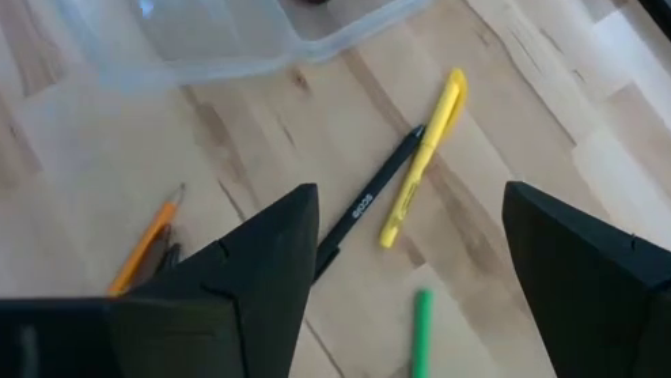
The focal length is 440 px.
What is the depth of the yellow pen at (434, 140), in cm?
31.9
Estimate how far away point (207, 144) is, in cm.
30.1
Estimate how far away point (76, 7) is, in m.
0.31
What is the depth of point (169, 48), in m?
0.31
